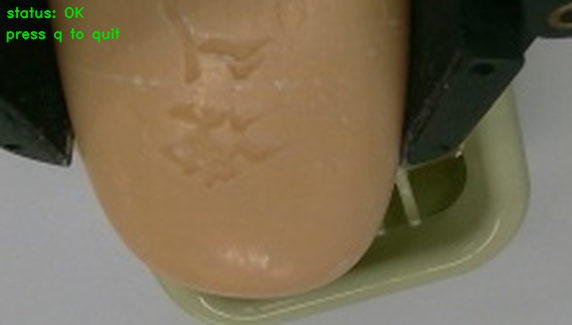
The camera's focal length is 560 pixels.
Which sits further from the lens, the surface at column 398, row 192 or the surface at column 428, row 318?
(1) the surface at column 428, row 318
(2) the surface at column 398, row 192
1
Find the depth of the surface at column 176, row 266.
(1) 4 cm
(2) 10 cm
2
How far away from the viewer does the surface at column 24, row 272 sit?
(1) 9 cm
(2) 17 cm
2
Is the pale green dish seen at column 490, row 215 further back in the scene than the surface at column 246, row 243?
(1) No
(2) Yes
2
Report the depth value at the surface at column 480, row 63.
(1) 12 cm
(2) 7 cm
2
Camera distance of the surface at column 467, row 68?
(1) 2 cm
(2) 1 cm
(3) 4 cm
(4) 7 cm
4
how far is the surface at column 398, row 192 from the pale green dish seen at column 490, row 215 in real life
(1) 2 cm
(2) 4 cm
1
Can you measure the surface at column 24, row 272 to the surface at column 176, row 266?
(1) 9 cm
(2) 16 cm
1
